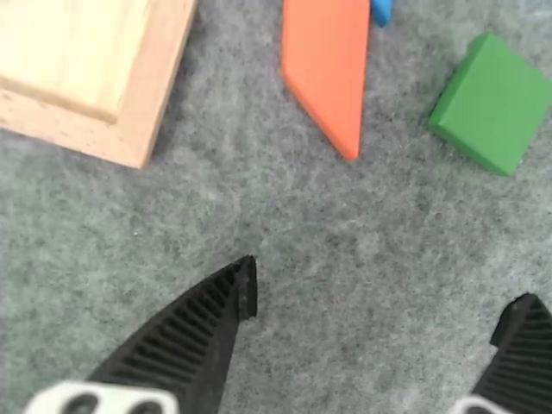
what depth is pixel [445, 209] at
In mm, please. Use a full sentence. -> In camera coordinates, pixel [445, 209] has a depth of 144mm.
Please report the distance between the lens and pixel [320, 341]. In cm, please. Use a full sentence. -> Looking through the camera, pixel [320, 341] is about 13.8cm away.
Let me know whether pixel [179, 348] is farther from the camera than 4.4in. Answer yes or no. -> No.
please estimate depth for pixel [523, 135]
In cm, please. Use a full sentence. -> Seen from the camera, pixel [523, 135] lies at a depth of 13.6cm.
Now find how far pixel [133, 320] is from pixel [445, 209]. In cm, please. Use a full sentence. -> Taking depth into account, pixel [445, 209] and pixel [133, 320] are 11.4cm apart.
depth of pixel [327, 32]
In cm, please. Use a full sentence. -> The distance between the lens and pixel [327, 32] is 11.6cm.
